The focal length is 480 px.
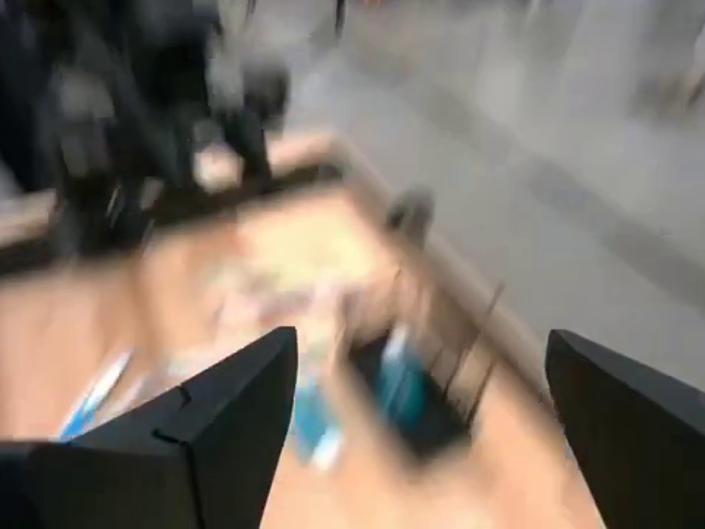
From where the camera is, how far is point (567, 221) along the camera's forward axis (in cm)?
207.5

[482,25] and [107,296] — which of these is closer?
[107,296]

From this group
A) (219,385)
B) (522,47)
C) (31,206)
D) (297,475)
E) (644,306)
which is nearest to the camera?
(219,385)

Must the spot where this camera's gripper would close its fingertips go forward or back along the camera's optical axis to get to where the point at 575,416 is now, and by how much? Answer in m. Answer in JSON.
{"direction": "back", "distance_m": 0.018}

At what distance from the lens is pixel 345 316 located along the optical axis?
0.584m

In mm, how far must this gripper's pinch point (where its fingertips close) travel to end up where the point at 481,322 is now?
477

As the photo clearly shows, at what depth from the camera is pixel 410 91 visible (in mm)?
2993

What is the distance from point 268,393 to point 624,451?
61 millimetres

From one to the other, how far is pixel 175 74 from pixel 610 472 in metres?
0.352

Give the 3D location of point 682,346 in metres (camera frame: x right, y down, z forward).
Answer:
(1.143, 0.282, 1.579)

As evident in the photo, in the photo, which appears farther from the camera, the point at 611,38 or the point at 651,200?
the point at 611,38

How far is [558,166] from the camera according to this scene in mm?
2385

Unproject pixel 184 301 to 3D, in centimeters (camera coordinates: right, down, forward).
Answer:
(-21.1, 4.7, 61.0)

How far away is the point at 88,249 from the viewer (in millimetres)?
669

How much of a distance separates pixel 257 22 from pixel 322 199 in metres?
3.695

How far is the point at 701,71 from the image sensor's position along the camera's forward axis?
316.1 cm

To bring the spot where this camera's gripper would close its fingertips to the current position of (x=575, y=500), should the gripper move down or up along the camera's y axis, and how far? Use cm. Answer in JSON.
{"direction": "down", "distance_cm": 19.6}

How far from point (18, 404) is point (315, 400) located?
0.311 m

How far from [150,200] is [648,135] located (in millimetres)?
2799

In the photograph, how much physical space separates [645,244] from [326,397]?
6.386 feet

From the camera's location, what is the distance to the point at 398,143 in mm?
2562

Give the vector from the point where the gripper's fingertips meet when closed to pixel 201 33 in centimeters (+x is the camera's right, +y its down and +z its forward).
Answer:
(-11.5, -17.1, 20.9)

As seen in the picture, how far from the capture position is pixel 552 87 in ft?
9.945

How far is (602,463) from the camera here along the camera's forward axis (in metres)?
0.082

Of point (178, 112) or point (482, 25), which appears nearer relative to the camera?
point (178, 112)

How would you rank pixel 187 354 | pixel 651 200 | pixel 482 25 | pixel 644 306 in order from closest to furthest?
pixel 187 354 < pixel 644 306 < pixel 651 200 < pixel 482 25

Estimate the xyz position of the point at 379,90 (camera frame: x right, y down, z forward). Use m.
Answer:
(0.176, -1.104, 3.013)
